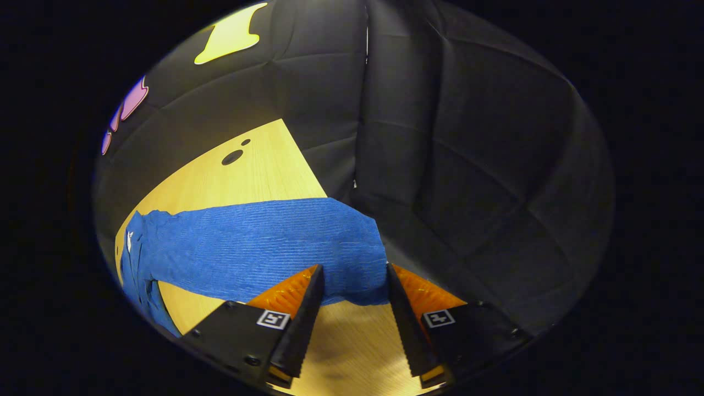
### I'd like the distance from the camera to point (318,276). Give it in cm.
Its depth is about 12.4cm.

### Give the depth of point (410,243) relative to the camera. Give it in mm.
795mm or so.

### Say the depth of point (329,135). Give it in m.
Roughly 0.629m from the viewpoint.

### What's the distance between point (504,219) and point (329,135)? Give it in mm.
About 681mm, straight-line.

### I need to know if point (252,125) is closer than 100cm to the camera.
Yes.

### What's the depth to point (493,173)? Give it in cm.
Maybe 35.4cm.

